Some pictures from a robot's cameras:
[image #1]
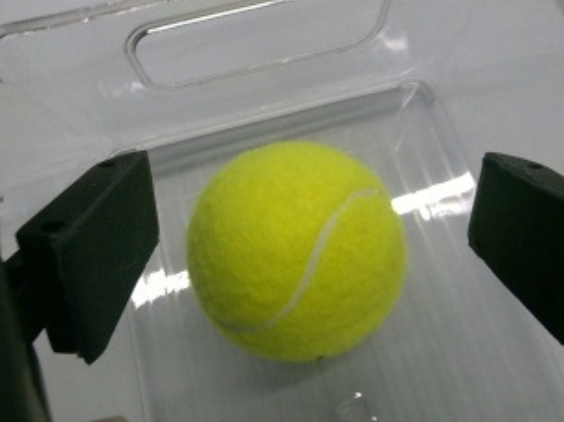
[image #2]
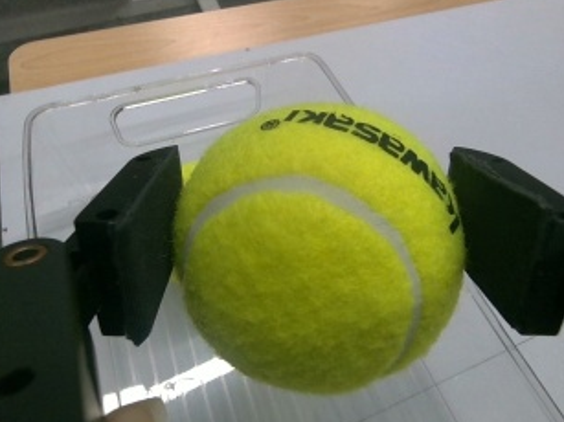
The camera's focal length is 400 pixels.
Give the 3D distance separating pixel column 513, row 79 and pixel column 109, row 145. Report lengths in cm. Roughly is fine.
34 cm
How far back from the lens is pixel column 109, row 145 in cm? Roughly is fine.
28 cm
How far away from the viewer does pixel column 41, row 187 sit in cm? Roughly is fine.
26 cm
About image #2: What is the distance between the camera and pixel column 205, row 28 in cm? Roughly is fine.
41 cm
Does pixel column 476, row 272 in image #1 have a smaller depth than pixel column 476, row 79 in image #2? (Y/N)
Y
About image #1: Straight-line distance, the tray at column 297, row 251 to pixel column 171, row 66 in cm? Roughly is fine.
14 cm
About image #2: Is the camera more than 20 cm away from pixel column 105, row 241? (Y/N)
N
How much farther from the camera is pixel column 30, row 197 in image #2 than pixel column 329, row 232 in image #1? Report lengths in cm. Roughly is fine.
9 cm
